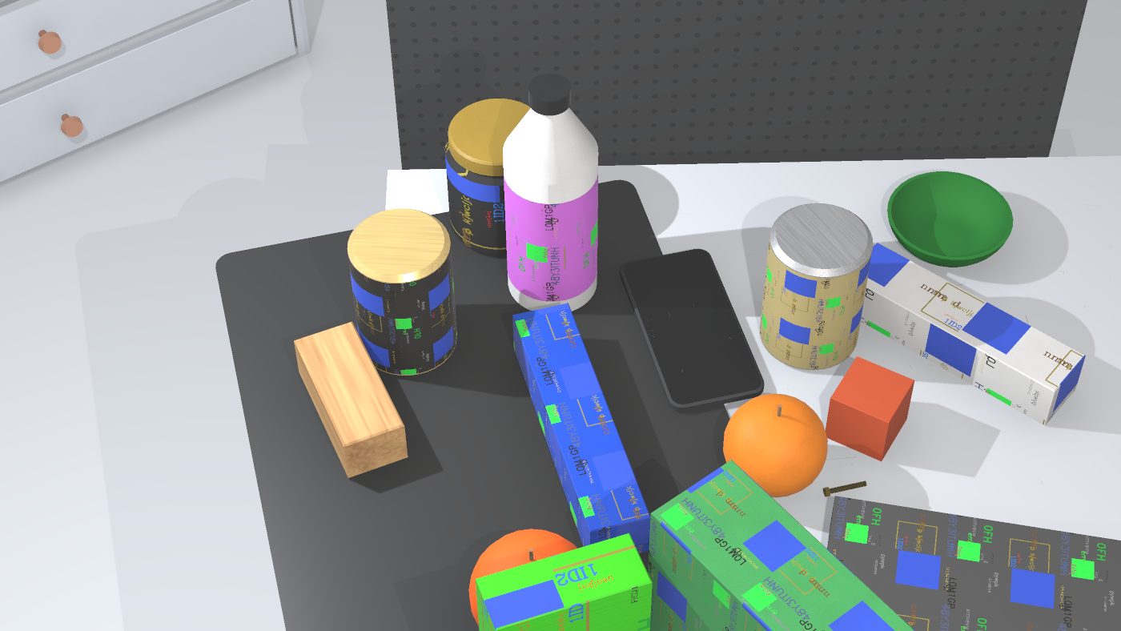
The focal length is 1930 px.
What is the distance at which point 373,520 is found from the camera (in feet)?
4.455

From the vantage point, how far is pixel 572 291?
1.471 metres

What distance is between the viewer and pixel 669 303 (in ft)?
4.860

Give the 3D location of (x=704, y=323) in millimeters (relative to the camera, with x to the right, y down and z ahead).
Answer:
(109, 6, 1467)

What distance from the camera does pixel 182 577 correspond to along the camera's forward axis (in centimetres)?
207.9

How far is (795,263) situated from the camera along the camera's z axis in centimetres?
137.2

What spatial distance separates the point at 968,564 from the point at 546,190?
0.393 m

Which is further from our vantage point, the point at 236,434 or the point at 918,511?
the point at 236,434

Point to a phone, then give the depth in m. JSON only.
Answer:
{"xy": [691, 331], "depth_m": 1.462}

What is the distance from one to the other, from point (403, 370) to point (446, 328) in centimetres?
4.5

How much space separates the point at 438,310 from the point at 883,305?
334 millimetres

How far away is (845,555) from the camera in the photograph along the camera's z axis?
1.301 m

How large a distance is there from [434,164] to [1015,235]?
0.609m

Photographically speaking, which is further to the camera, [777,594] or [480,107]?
[480,107]

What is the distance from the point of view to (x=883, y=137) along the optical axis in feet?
6.175

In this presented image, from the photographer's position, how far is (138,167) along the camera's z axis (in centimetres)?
250.3

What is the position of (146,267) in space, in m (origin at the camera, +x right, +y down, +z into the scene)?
(-0.511, -0.060, 2.385)

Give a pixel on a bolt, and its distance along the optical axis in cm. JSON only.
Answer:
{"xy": [843, 488], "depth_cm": 137.0}

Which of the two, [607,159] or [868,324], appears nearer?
[868,324]
